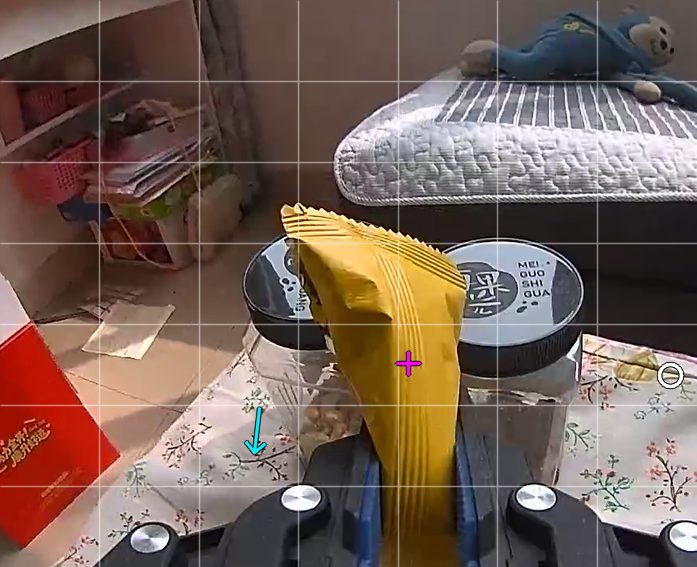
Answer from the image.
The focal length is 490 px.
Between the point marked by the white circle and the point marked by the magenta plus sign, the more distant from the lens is the point marked by the white circle.
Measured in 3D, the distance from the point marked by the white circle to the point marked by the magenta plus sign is 34.9 cm.
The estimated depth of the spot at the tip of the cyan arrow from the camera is 37.0 cm.
